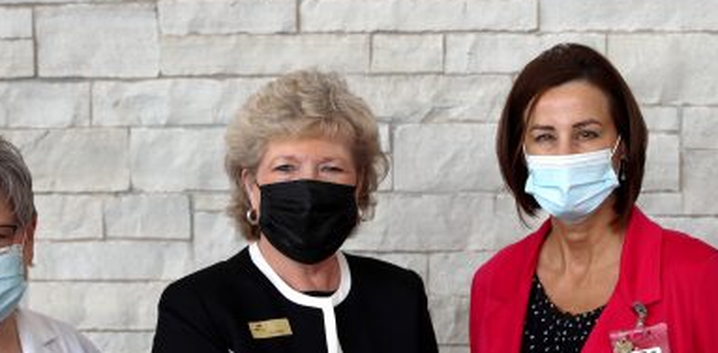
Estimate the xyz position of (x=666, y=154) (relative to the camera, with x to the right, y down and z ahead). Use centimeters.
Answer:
(80, -6, 336)

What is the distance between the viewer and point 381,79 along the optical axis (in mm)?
3470

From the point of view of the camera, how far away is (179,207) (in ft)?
11.6

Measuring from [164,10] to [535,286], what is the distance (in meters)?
1.48

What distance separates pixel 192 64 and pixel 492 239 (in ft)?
3.01

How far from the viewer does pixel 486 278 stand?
8.61 feet

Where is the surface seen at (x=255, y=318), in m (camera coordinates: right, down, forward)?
(-0.19, 0.26, 2.39)

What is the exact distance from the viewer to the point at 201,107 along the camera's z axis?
354 centimetres

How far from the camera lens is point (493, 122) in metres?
3.43

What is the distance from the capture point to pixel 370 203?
2590 mm

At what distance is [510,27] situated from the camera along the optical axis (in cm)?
342

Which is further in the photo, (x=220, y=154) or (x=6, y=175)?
(x=220, y=154)

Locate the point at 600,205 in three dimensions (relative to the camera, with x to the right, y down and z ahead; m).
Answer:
(0.47, 0.06, 2.49)

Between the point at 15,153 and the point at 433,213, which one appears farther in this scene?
the point at 433,213

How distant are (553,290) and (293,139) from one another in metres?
0.58

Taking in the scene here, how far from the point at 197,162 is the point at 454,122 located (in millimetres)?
692

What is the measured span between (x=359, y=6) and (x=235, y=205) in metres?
1.08

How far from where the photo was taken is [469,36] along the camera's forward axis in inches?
135

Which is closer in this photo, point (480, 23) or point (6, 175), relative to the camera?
point (6, 175)

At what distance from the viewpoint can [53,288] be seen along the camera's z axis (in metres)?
3.61

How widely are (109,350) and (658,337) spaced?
5.82 ft
